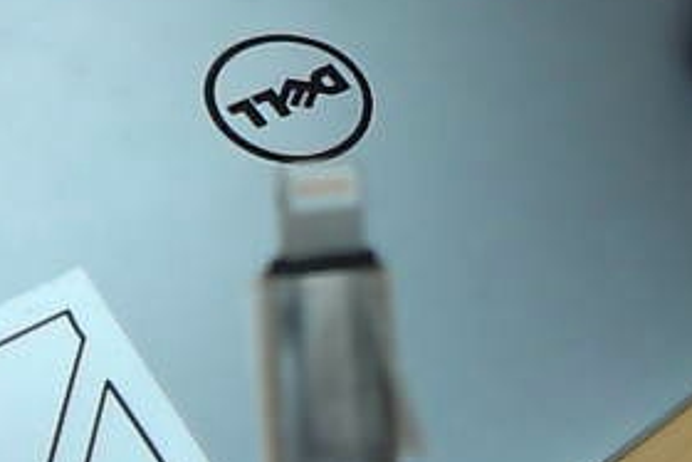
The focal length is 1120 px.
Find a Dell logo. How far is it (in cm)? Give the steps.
Pixel: (285, 95)
Edges: (206, 98), (371, 98)
Size in pixels = 371 - 206 = 165 px
True size ≈ 4.0 cm
Distance from the camera = focal length · true size / size in pixels = 1120 · 4.0 / 165 = 27.2 cm
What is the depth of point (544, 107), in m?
0.289
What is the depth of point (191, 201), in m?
0.248
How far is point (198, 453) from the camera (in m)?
0.216
